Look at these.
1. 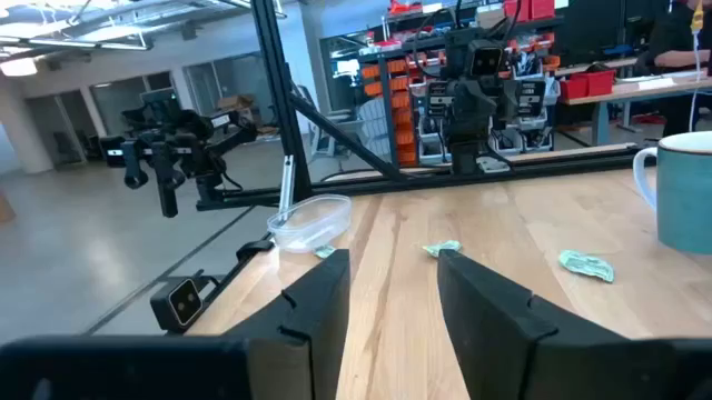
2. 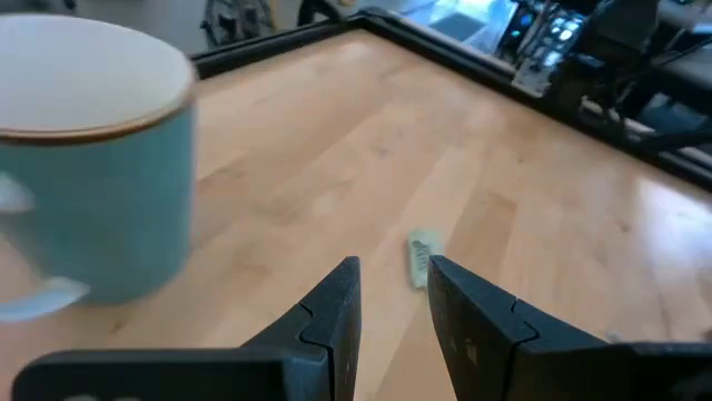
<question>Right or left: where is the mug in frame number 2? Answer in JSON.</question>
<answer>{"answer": "left"}</answer>
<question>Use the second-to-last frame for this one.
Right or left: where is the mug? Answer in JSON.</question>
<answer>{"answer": "right"}</answer>
